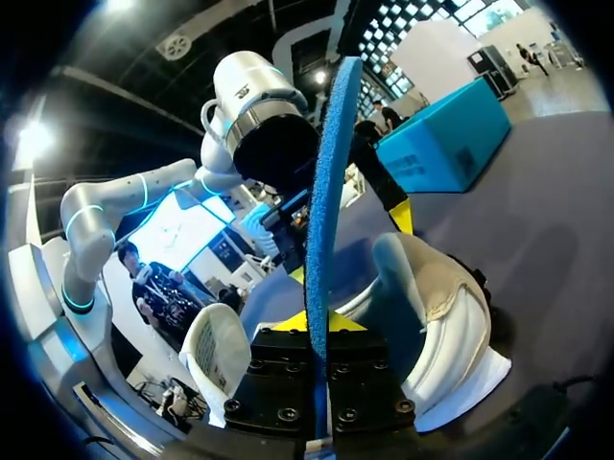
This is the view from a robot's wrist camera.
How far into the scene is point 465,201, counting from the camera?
0.26 m
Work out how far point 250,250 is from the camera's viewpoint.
4.31 m
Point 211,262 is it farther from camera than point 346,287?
Yes
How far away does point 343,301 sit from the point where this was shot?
0.30 m
